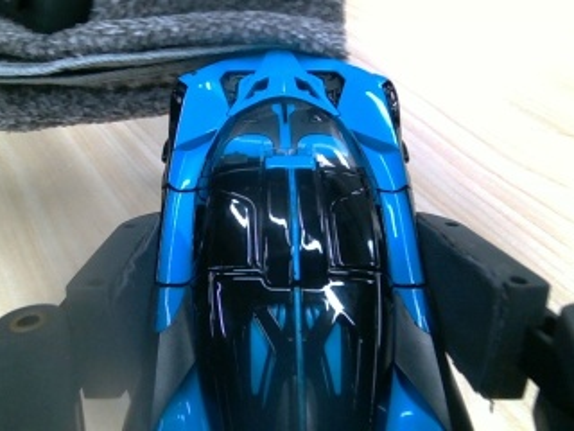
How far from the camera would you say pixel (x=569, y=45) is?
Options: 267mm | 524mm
267mm
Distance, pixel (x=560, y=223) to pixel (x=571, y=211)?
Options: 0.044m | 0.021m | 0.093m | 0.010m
0.010m
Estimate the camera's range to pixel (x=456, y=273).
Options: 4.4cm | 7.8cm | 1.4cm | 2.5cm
7.8cm
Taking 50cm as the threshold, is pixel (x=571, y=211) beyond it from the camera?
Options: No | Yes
No
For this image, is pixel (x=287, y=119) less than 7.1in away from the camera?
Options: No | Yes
Yes
